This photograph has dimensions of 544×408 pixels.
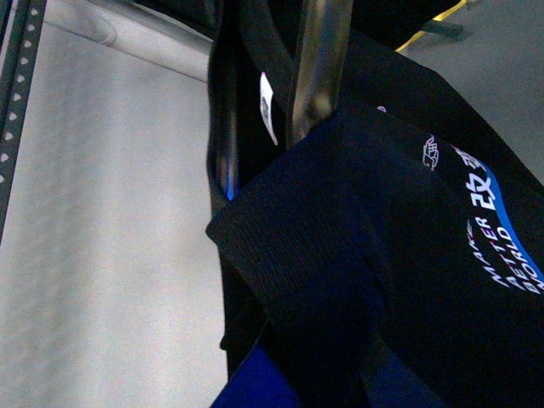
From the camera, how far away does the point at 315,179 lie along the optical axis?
0.214 feet

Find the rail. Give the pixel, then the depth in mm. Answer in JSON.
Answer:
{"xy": [320, 69], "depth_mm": 69}

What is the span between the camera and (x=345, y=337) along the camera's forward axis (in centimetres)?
6.7

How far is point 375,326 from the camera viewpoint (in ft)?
0.21

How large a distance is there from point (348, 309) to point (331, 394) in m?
0.02

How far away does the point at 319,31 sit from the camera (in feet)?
0.22

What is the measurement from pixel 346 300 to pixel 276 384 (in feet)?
0.06

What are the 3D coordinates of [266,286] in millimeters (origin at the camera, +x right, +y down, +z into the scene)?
(-1, 15, 65)

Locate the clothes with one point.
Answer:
(408, 255)

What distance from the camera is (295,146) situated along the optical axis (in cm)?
6.6

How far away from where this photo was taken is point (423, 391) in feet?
0.20

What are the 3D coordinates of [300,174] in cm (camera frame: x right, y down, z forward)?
(0.6, -0.7, 6.5)

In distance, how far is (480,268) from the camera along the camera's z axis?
25.3cm

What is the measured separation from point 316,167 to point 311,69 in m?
0.02

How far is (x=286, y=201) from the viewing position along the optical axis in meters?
0.07

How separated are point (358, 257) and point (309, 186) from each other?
1.6cm
